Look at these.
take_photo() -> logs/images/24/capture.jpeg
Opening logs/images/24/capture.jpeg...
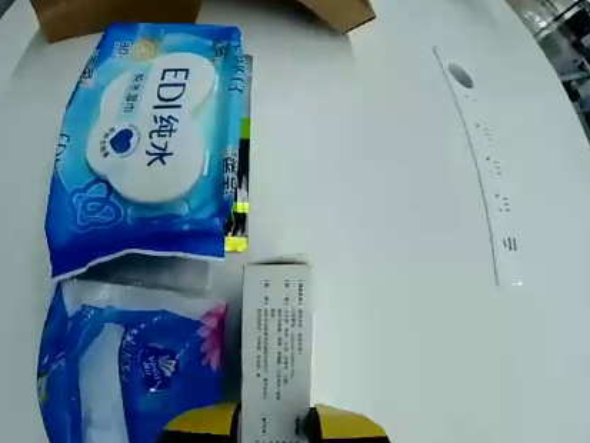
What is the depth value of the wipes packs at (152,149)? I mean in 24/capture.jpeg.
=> 5.8 inches.
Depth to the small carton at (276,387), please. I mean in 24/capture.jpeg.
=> 4.1 inches.
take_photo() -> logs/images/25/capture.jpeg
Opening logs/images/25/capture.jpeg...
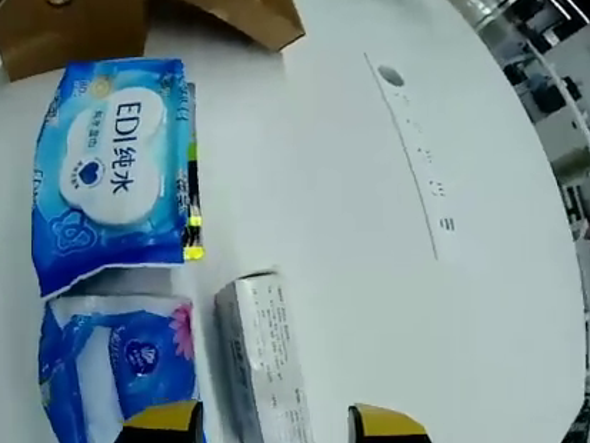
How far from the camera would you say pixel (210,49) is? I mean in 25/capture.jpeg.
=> 10.7 inches.
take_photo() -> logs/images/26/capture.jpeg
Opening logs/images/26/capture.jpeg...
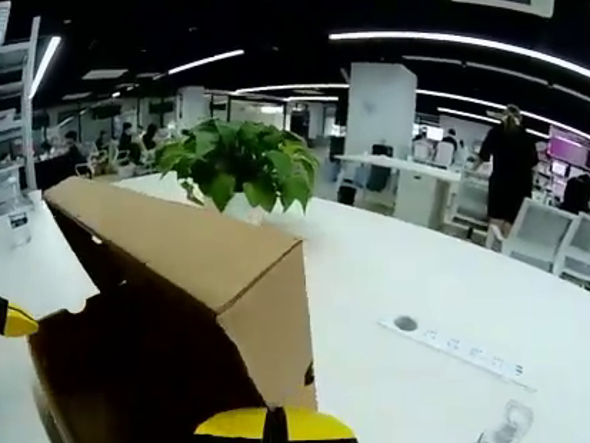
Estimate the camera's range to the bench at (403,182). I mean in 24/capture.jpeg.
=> 9.0 inches.
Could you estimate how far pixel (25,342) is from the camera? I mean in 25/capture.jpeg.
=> 5.2 inches.
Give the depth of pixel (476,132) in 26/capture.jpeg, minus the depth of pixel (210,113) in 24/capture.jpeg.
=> 208.0 inches.
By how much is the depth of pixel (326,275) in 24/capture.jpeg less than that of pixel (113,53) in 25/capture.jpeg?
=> 1.3 inches.
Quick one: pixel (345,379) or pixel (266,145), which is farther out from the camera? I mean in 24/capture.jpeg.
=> Pixel (266,145).
